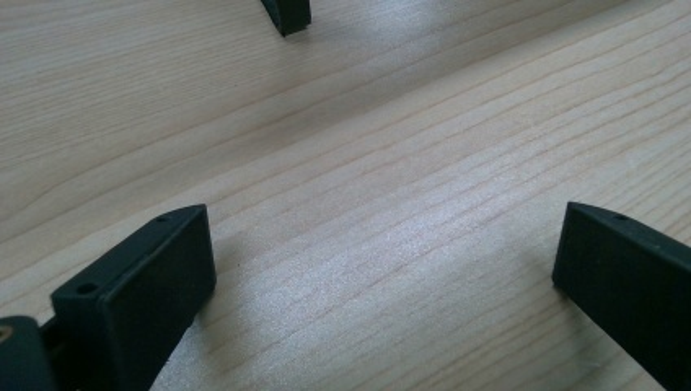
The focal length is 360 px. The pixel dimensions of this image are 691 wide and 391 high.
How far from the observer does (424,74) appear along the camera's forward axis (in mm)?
176

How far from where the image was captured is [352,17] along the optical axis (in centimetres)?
19.5

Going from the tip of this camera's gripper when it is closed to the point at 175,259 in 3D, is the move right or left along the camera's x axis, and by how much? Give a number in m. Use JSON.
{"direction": "left", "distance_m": 0.047}

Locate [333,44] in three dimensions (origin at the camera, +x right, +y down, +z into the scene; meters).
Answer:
(-0.007, -0.079, 0.185)

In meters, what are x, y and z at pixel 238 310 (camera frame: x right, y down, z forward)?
(-0.038, 0.040, 0.125)

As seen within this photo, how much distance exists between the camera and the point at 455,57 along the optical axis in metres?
0.181

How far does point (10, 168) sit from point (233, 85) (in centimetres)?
10.0

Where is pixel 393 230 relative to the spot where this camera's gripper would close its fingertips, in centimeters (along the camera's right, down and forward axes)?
(0.9, 0.6, 2.5)

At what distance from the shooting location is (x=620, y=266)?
79 mm

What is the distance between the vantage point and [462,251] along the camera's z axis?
0.443 ft

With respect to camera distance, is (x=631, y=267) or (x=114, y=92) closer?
(x=631, y=267)

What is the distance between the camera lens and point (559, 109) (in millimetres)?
166

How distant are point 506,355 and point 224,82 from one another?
0.167m

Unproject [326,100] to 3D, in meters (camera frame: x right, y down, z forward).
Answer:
(-0.009, -0.045, 0.168)

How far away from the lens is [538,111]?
0.542 feet

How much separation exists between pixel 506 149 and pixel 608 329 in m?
0.089

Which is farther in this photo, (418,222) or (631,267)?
(418,222)

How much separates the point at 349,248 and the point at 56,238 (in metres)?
0.113

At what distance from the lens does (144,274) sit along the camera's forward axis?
0.067 m

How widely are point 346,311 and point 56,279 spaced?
106mm

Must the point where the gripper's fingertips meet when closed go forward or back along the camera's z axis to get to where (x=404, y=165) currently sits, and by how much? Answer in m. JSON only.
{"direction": "forward", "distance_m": 0.038}

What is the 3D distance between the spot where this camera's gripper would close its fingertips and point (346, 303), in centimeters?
3.5

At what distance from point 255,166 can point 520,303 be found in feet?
0.382

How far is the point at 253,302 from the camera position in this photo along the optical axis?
0.413 ft

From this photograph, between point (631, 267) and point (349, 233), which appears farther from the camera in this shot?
point (349, 233)
